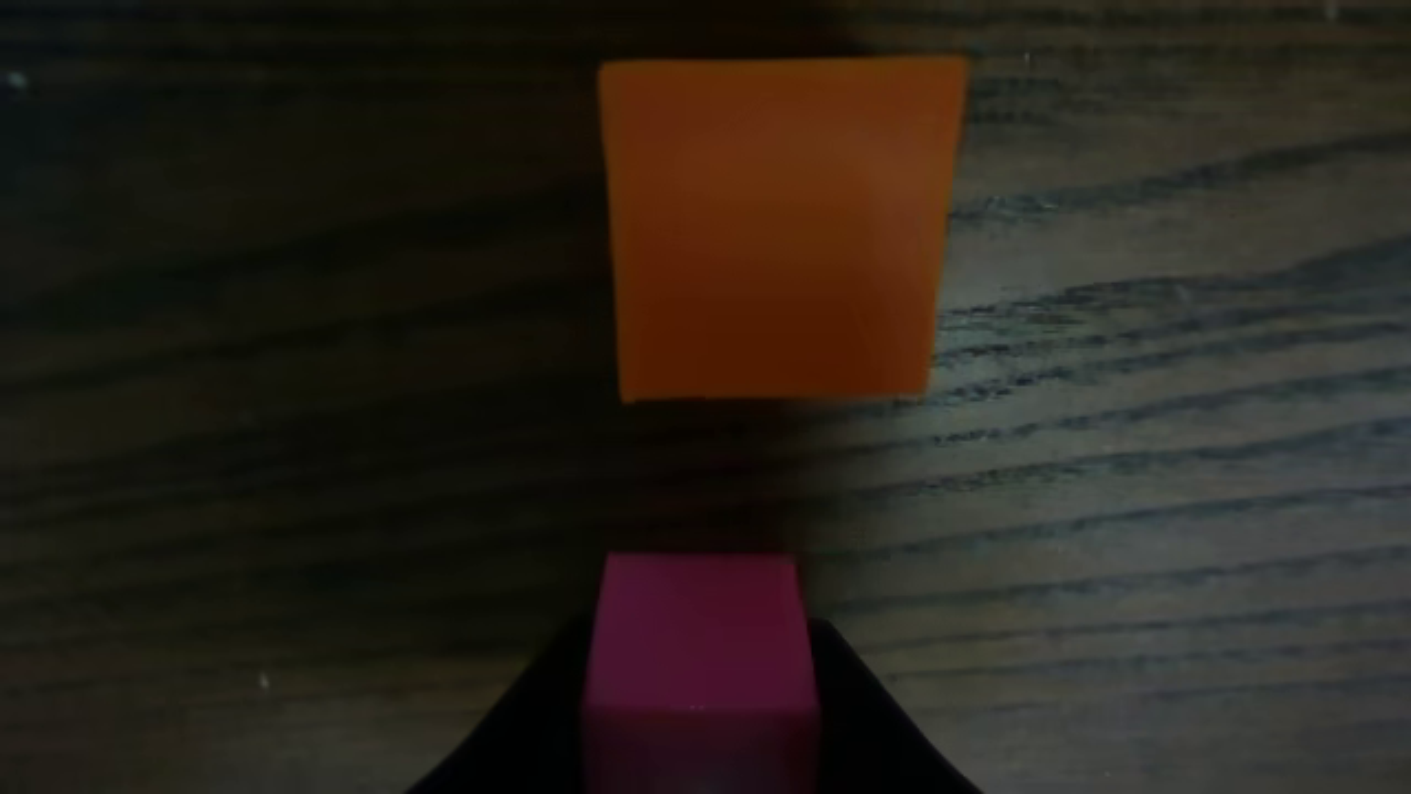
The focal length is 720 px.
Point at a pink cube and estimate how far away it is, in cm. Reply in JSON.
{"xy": [697, 693], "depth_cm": 7.5}
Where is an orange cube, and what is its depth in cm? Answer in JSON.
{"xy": [781, 157], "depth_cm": 5.2}
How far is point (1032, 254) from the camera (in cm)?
8.0
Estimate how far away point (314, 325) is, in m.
0.084
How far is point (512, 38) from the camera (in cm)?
7.1
